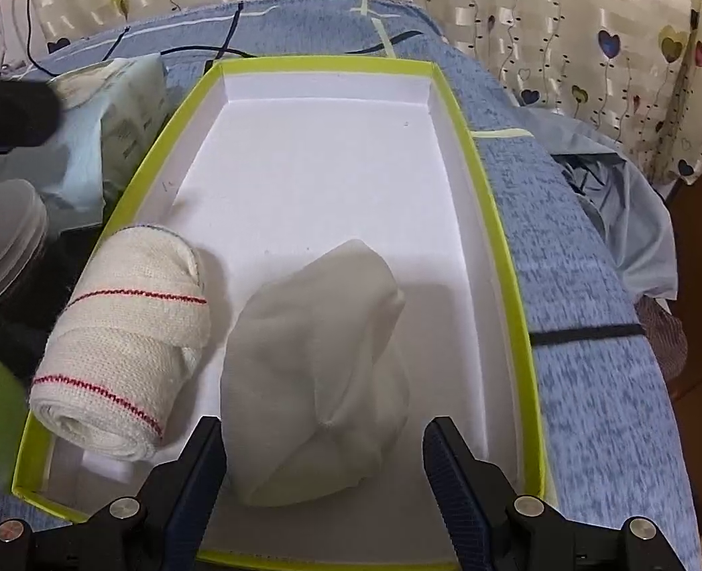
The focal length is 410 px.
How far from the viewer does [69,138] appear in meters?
0.156

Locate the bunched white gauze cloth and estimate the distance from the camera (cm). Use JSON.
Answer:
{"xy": [318, 376], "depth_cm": 9.1}

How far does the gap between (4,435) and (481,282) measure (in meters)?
0.192

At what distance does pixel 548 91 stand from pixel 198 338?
79.0cm

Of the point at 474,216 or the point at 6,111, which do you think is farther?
the point at 474,216

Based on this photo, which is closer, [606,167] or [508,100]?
[508,100]

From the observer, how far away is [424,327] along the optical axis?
0.161 meters

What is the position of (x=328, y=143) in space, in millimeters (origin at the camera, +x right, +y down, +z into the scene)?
(-12, -85, 238)

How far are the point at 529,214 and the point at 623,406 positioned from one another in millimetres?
111

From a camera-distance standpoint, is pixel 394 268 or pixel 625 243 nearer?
pixel 394 268

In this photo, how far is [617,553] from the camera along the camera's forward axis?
2.28 inches

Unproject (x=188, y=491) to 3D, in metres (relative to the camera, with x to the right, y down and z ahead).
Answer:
(-0.034, 0.043, 0.075)

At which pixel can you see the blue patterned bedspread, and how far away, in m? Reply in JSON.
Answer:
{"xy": [593, 302], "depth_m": 0.169}

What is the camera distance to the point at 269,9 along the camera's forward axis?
431mm

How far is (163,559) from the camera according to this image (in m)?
0.058

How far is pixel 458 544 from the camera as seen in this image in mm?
78

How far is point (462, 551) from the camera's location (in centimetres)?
7.5

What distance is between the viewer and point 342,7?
42.0 centimetres

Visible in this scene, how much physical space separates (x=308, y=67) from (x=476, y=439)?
24.9cm
